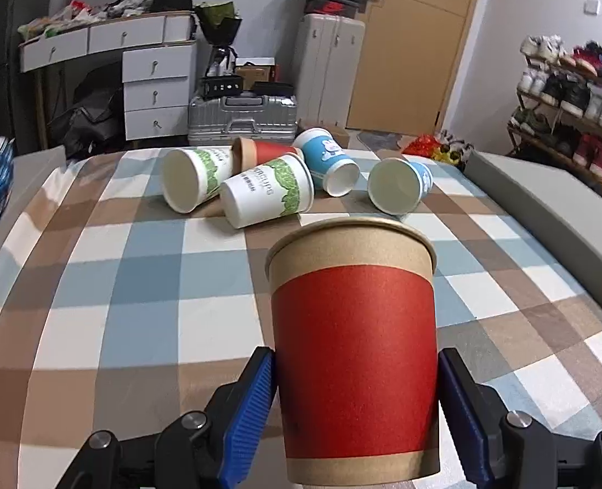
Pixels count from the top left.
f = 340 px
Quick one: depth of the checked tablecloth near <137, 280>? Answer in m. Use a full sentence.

The range from the camera to the checked tablecloth near <137, 280> is 0.275 metres.

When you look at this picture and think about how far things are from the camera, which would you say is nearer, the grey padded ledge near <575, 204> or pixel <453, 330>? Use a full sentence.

In this photo, of the grey padded ledge near <575, 204> and pixel <453, 330>, the one closer to the camera is pixel <453, 330>.

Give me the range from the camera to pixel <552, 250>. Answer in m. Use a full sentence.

Pixel <552, 250> is at a depth of 0.395 metres.

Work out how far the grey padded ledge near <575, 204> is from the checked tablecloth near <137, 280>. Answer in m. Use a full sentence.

The actual distance between the grey padded ledge near <575, 204> and the checked tablecloth near <137, 280> is close to 0.668 metres.

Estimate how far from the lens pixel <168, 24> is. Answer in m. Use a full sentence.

From the lens, pixel <168, 24> is about 1.248 metres away.

